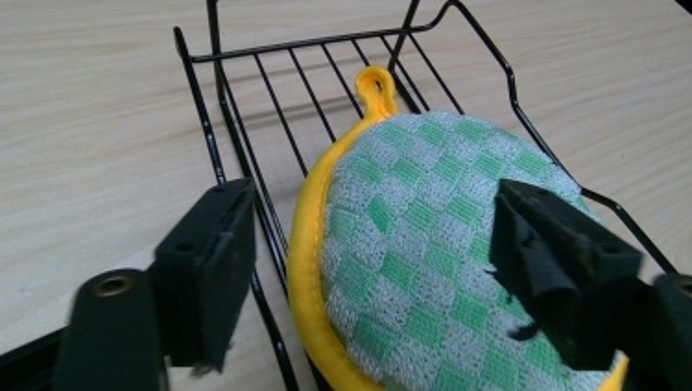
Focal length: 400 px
What's the depth of point 255,336 in this frame, in cm? Tell me briefly. Answer: Somewhere near 16.4 centimetres.
What's the depth of point 362,189 in this frame, in cm? Tell me briefly. Answer: Somewhere near 13.2 centimetres.
What's the depth of point 628,52 in this frame, in cm? Tell me briefly. Answer: Somewhere near 31.2 centimetres.
